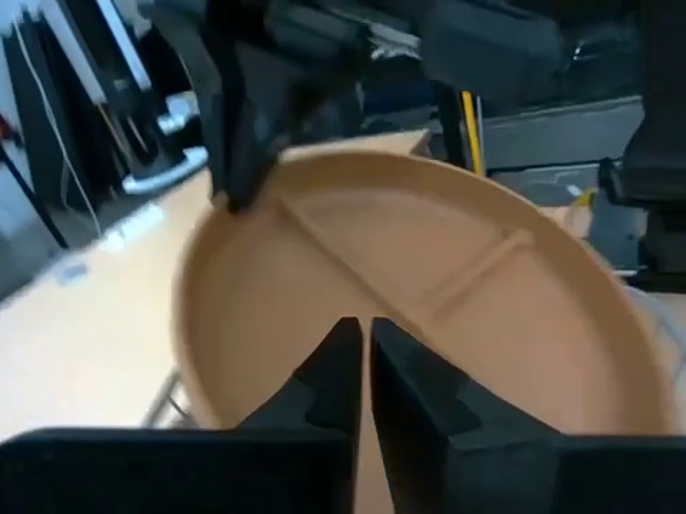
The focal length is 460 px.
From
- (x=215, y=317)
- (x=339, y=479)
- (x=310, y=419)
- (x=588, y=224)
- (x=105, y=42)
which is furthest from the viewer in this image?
(x=105, y=42)

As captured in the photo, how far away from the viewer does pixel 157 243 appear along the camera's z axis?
1037 mm

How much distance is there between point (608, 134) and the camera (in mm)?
2448

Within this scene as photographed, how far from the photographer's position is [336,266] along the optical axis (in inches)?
8.13

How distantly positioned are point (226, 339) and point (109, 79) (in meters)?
1.974

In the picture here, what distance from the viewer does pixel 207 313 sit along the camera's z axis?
0.170 m

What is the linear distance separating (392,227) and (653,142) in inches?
11.82

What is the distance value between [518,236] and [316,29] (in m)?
0.139

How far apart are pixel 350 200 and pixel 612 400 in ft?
0.461

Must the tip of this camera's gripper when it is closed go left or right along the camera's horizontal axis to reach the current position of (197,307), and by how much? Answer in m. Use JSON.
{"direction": "left", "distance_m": 0.057}

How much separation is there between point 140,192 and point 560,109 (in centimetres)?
248.6

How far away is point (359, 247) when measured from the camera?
0.712ft

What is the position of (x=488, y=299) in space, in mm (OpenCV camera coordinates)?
(65, 19, 214)

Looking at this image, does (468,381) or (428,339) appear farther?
(428,339)

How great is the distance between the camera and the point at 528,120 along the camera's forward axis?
290.4 cm

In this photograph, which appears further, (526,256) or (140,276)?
(140,276)

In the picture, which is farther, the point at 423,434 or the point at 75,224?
the point at 75,224

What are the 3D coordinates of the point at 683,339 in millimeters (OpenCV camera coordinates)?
(299, 73, 423)

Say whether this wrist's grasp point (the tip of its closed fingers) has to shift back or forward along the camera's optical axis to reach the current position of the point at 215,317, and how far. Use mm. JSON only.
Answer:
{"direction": "forward", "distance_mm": 62}

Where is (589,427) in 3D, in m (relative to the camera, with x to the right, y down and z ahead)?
(0.094, 0.066, 0.182)

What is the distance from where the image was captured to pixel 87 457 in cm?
3.4

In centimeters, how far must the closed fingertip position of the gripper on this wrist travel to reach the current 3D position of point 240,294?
8.6

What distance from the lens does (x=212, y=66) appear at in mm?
163

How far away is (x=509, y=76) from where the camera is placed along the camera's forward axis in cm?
12.3

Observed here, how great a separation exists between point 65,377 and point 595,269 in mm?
709

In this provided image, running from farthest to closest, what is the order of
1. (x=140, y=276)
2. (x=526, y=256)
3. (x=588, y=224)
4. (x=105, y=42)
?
1. (x=105, y=42)
2. (x=140, y=276)
3. (x=588, y=224)
4. (x=526, y=256)

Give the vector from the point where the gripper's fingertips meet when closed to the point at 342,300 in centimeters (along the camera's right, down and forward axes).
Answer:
(-0.3, -0.1, 8.6)
